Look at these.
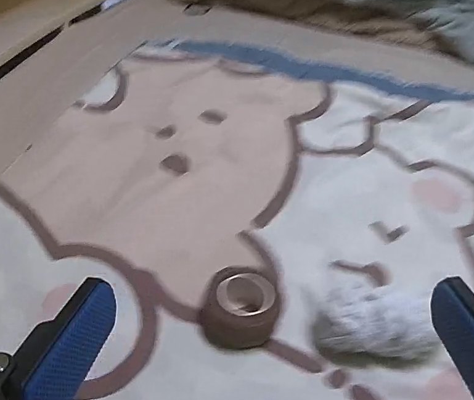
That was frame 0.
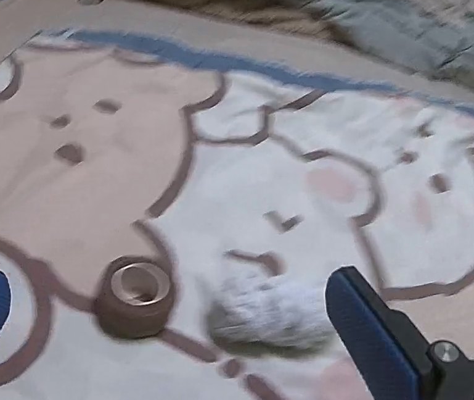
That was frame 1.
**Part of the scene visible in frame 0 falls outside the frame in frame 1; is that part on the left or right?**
Left

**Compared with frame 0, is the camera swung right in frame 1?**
Yes

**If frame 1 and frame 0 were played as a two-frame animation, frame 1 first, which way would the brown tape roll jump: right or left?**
Right

